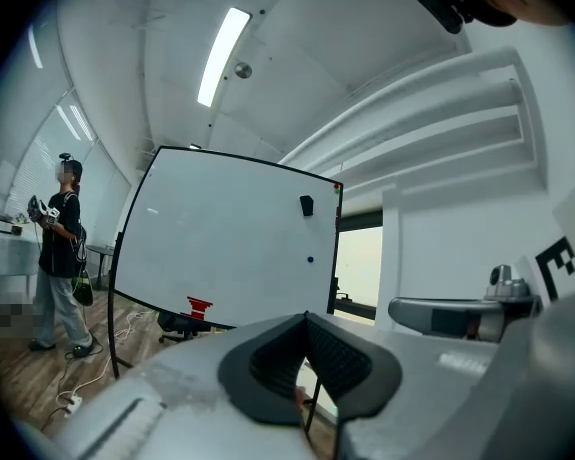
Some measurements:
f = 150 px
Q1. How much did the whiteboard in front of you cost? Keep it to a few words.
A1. Can't tell from the photo.

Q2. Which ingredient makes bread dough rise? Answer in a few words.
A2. Usually yeast.

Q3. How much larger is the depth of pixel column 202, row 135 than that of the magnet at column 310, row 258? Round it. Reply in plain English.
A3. By about 180 cm.

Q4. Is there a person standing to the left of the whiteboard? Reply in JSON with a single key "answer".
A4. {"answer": "yes"}

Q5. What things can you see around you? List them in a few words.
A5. Whiteboard, person, ceiling light, cables, gripper jaws, black-and-white marker.

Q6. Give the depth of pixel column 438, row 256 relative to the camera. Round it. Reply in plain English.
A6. Around 56 cm.

